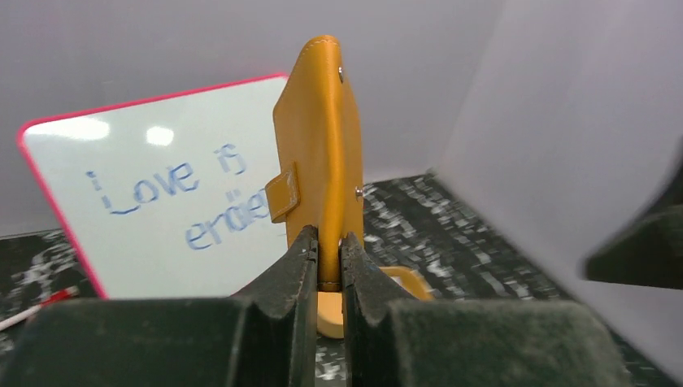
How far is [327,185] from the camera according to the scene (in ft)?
0.43

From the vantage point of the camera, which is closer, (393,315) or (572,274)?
(393,315)

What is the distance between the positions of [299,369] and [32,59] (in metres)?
0.59

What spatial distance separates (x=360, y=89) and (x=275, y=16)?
9.23 inches

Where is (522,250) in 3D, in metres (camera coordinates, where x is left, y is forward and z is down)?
(-0.402, 0.784, 0.128)

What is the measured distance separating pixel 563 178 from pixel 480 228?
20.1 cm

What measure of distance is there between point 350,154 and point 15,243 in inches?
25.35

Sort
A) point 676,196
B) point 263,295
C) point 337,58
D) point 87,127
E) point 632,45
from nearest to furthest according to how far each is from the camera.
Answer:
1. point 263,295
2. point 337,58
3. point 676,196
4. point 87,127
5. point 632,45

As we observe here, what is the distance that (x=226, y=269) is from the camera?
0.50 meters

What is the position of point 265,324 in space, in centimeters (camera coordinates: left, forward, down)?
(0.9, 4.1, 1.6)

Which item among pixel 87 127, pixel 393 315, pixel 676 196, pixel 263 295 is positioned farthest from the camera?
pixel 87 127

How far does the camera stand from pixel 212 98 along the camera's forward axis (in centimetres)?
52.8

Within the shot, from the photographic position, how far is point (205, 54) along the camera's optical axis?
0.55 m

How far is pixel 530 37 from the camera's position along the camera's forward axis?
0.75 meters

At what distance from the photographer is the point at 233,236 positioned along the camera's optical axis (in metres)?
0.52

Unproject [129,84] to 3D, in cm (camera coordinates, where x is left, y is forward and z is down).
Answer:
(32.2, 52.4, -16.5)

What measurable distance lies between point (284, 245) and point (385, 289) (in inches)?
20.14

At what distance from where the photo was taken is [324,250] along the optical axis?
130mm

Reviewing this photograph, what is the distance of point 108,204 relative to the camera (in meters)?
0.41

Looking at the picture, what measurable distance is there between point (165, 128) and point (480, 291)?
0.60 metres

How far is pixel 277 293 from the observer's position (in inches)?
3.22

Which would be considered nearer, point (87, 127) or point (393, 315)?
point (393, 315)

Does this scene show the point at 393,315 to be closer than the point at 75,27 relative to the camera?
Yes
